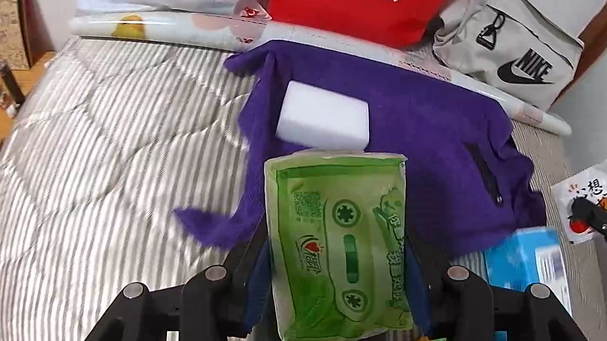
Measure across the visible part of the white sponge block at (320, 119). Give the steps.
Real span ≈ 8.1 cm
Endpoints: (281, 109), (369, 133)
Span in the image = √((369 − 281)² + (133 − 109)²) = 91 px
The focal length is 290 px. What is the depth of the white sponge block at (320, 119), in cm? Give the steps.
Distance from the camera = focal length × real span ÷ span in the image = 290 × 8.1 ÷ 91 = 25.8 cm
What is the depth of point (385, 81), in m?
0.328
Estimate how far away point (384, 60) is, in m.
0.325
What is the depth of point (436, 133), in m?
0.338
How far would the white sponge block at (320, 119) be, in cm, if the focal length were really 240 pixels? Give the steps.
Distance from the camera = focal length × real span ÷ span in the image = 240 × 8.1 ÷ 91 = 21.4 cm
